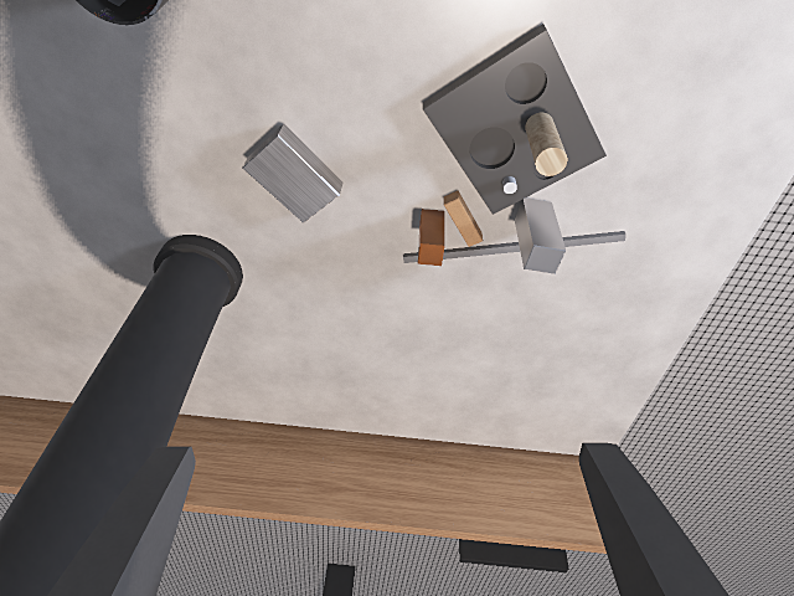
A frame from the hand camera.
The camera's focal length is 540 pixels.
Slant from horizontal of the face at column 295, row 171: 0 degrees
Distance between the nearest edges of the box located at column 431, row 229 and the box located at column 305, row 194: 3.1 in
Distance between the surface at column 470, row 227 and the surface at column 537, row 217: 2.5 in
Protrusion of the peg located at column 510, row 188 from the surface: 0.4 in
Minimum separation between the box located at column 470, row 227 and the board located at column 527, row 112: 0.7 in
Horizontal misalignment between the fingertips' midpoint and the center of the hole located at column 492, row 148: 4.7 in
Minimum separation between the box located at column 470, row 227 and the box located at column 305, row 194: 3.8 in
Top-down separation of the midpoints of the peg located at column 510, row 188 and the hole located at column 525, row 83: 3.4 in
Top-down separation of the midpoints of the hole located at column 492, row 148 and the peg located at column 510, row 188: 1.4 in
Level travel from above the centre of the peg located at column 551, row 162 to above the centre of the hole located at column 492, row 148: 1.7 in
